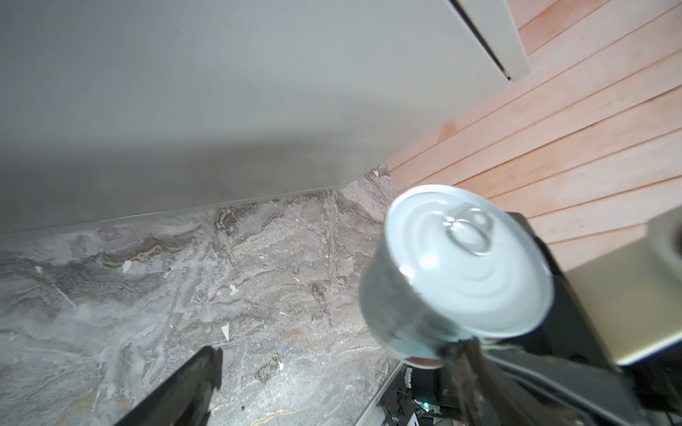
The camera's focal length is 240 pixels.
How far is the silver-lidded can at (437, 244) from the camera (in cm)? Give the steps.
Physical span ≈ 6.8 cm
Edge pixels: (415, 187), (473, 336)
Span in pixels = √((473 − 415)² + (336 − 187)²) = 160 px
Distance = focal length × physical span ÷ span in pixels = 240 × 6.8 ÷ 160 = 10.2 cm
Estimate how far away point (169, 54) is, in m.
0.112
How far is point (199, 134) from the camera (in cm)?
17.4
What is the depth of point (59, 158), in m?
0.145
